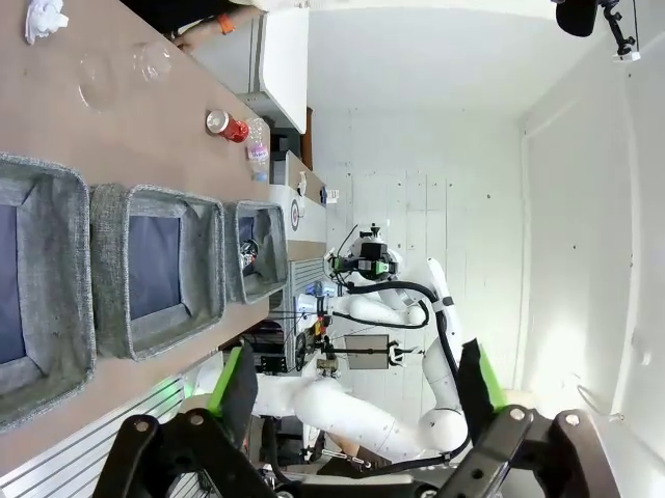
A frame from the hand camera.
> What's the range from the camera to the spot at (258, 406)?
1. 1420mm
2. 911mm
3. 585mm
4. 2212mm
2.
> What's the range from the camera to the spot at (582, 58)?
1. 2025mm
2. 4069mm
1.
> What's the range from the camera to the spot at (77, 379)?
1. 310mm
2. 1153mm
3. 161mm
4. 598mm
1.
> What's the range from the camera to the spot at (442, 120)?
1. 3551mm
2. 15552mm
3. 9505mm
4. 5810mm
1.
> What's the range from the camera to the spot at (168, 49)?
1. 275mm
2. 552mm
2.
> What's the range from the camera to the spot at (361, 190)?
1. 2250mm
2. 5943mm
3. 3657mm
3.
